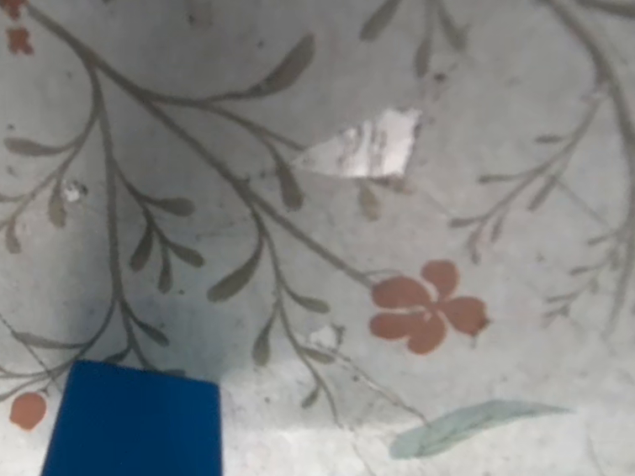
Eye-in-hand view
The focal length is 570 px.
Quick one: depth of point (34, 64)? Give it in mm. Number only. 75
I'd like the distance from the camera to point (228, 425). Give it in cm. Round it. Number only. 11
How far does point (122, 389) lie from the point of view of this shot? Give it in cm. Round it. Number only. 10
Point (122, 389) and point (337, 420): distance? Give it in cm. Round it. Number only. 4
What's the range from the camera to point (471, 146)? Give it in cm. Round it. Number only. 9
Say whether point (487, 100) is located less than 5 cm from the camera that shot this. Nope.
